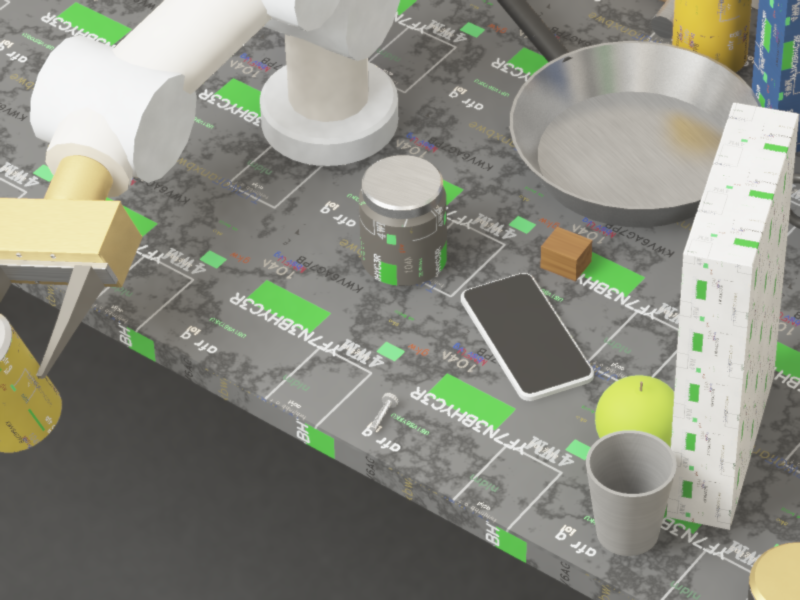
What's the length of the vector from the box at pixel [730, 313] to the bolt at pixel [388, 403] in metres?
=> 0.39
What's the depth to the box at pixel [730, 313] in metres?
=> 2.43
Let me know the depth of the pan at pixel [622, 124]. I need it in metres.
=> 2.97
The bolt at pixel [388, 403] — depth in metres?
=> 2.70
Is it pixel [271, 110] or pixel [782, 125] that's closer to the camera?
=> pixel [782, 125]
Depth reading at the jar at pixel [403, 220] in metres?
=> 2.76
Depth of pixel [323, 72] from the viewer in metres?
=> 2.89
